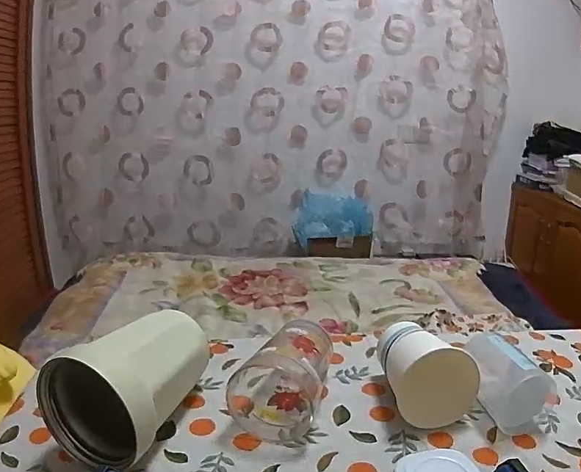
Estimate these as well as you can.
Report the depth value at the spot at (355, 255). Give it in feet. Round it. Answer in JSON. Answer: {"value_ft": 7}
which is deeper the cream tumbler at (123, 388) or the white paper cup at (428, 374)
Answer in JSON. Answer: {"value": "white paper cup"}
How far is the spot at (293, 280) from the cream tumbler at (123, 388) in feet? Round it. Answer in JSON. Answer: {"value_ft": 4}
